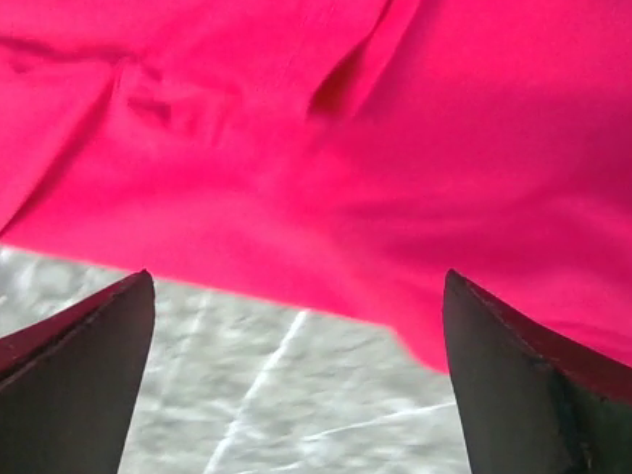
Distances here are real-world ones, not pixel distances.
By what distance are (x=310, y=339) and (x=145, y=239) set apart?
0.085 m

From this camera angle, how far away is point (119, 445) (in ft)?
0.412

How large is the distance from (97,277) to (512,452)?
0.225m

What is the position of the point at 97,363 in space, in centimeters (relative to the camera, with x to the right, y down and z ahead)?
(-4.3, 2.5, 11.2)

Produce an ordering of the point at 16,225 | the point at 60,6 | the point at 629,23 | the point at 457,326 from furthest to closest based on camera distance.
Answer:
the point at 16,225 → the point at 60,6 → the point at 629,23 → the point at 457,326

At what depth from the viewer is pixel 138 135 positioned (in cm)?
22.7

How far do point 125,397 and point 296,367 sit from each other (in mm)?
144

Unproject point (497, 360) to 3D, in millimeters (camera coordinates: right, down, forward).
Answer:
(33, 22, 103)

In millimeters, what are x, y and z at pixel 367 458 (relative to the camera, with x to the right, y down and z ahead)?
(25, 108, 281)

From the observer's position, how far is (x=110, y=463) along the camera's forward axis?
0.395 ft

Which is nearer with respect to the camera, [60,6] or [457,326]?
[457,326]

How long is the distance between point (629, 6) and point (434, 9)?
5.7cm

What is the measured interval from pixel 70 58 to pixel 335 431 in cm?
20.3

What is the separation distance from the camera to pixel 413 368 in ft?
0.816

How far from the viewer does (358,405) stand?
0.875 ft

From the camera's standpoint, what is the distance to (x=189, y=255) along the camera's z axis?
0.249 metres

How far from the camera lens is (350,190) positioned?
214 mm

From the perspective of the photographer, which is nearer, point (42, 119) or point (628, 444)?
point (628, 444)

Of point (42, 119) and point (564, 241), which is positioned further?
point (42, 119)

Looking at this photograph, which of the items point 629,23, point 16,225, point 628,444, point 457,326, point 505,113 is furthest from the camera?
point 16,225

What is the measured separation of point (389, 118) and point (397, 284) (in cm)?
6.8

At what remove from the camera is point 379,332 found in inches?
9.65

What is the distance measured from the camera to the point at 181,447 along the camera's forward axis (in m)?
0.314
